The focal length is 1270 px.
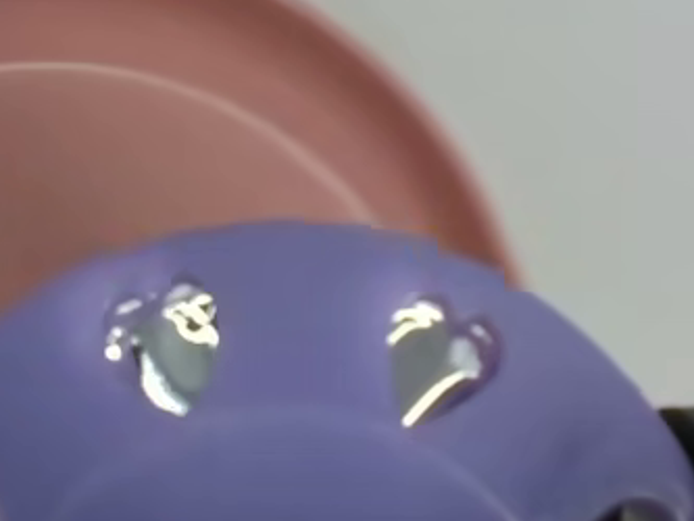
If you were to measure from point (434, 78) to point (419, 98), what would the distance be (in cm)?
2.0

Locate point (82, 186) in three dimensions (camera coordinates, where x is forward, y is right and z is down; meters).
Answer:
(0.290, -0.060, -0.017)

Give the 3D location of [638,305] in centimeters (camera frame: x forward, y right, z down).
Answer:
(30.0, 6.9, 1.1)

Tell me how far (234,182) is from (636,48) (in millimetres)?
109

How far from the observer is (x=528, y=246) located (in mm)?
303

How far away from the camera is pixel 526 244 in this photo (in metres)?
0.303

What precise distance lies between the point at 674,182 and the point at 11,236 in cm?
15.7

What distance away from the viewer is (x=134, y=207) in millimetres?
290

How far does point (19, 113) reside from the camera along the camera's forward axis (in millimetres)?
295

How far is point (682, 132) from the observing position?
0.314 meters

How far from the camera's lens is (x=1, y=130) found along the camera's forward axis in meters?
0.293

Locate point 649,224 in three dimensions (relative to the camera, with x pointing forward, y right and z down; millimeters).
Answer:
(306, 73, -9)

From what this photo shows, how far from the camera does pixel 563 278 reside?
301 mm

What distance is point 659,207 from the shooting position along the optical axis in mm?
307

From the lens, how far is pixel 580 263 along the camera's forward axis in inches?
11.90
